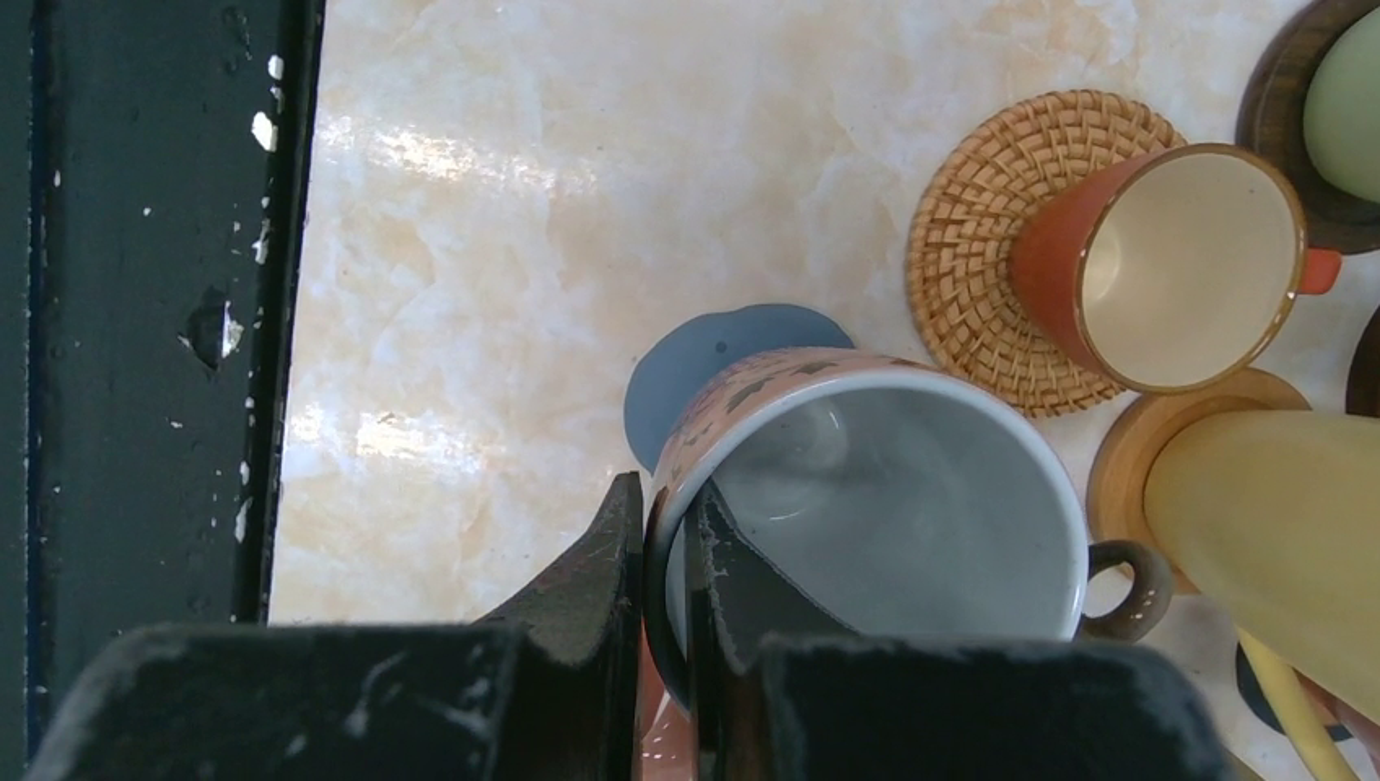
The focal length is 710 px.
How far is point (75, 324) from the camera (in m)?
0.212
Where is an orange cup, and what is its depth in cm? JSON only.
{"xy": [1166, 264], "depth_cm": 21.0}
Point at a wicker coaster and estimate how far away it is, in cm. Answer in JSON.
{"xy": [1076, 130], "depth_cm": 22.4}
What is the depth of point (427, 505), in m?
0.239
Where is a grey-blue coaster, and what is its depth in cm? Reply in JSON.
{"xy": [721, 337], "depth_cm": 23.3}
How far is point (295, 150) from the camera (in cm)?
20.9
